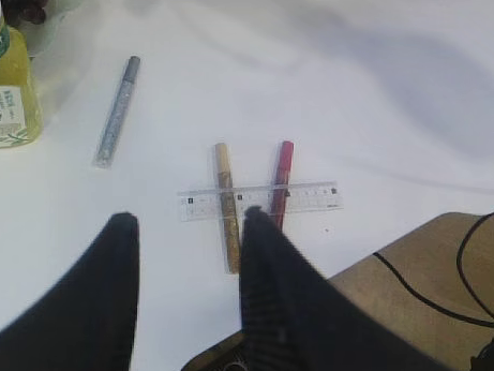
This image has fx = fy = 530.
> Would pushing the silver glue pen seen at (118, 112) away from the gold glue pen seen at (223, 172) send it rightward in this image?
No.
> To tow the silver glue pen seen at (118, 112) further from the centre of the photo, which side of it should the rope be tied to, left or right?
Left.
